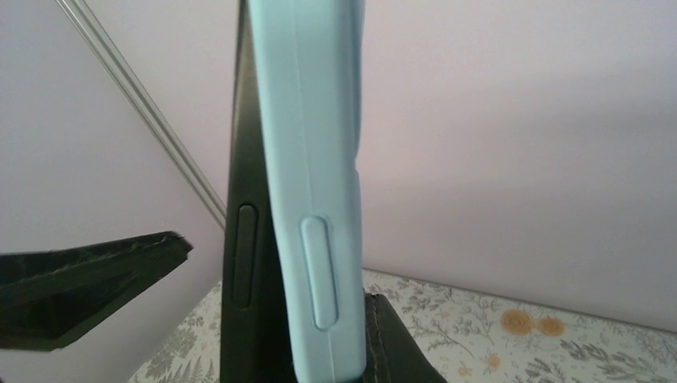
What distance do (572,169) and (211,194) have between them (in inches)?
27.72

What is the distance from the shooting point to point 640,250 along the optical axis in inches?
13.72

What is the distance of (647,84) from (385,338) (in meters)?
0.319

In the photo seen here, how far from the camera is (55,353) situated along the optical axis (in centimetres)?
60.0

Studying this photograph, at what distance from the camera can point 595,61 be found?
26.8cm

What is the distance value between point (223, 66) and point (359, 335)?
1.725ft

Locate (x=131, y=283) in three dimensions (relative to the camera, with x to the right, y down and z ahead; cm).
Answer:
(-7.5, 3.2, 12.2)

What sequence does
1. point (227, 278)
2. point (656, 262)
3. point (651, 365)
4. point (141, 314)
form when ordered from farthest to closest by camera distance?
point (141, 314), point (651, 365), point (656, 262), point (227, 278)

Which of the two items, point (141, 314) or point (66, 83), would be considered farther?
point (141, 314)

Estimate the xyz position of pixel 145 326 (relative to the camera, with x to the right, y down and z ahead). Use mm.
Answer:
(-408, 277, 713)

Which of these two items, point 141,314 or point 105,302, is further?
point 141,314

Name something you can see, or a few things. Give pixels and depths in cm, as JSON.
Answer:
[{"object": "frame post", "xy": [144, 104], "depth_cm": 67.9}, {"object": "blue case", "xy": [311, 183], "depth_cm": 4.9}]

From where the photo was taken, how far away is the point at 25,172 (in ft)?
1.831

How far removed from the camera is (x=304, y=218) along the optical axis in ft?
0.165

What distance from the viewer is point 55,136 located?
58.6 centimetres

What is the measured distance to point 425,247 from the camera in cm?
52.7

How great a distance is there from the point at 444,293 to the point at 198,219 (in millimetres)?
565

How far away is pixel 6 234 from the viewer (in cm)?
54.4
